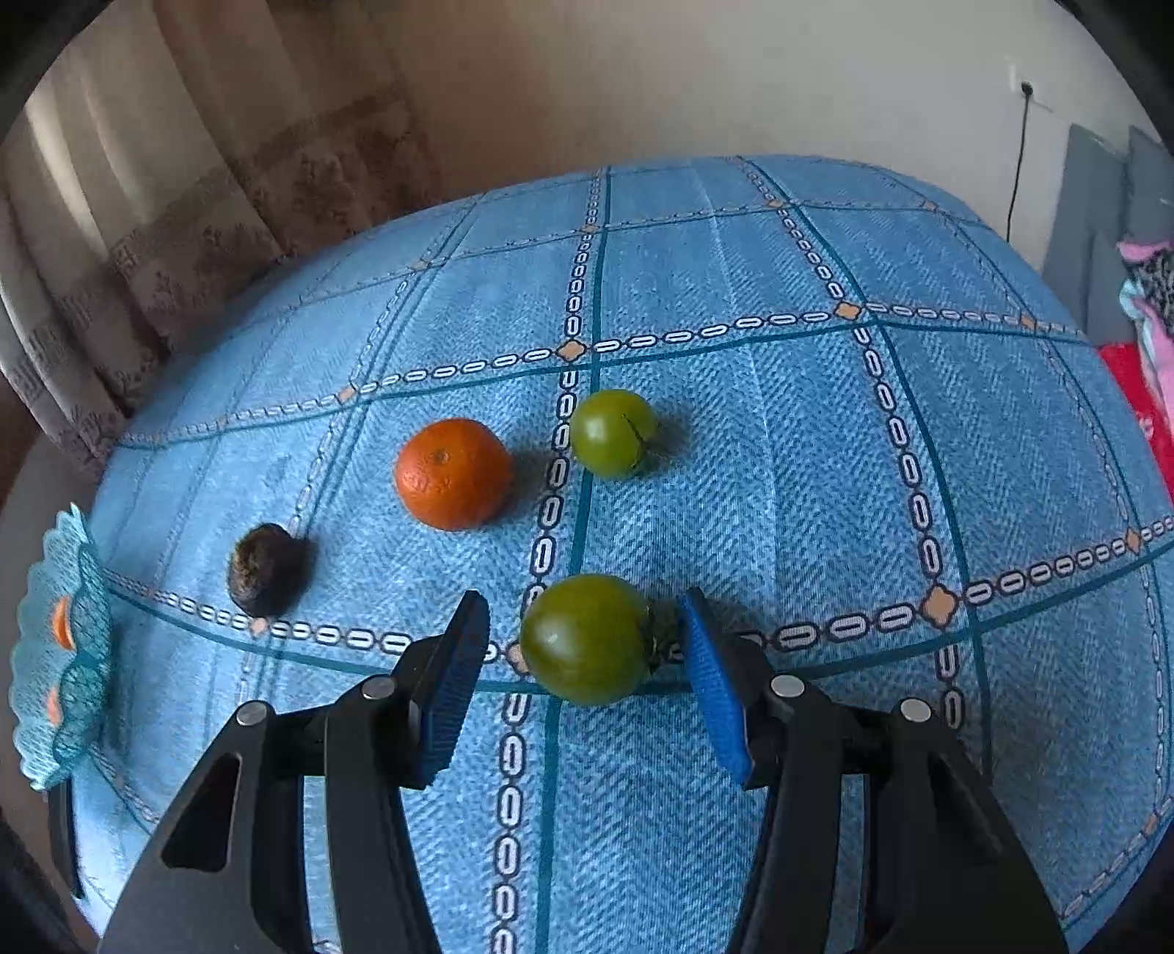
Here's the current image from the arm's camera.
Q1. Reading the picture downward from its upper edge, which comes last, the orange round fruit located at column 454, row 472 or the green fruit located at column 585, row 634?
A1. the green fruit

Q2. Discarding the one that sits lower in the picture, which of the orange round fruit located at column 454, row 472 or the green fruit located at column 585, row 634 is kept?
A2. the orange round fruit

